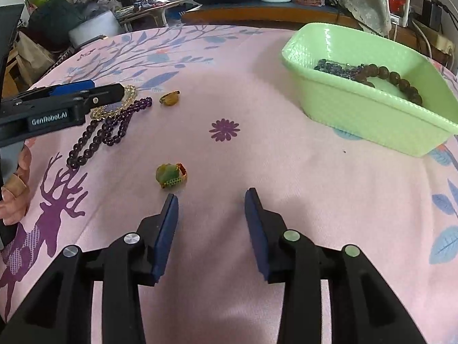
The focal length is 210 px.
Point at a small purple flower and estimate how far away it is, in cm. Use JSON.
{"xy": [226, 129], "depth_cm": 17.1}
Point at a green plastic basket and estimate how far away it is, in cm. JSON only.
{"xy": [379, 116], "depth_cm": 10.8}
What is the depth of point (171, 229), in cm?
9.8
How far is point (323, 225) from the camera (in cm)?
10.2
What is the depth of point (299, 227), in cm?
10.6
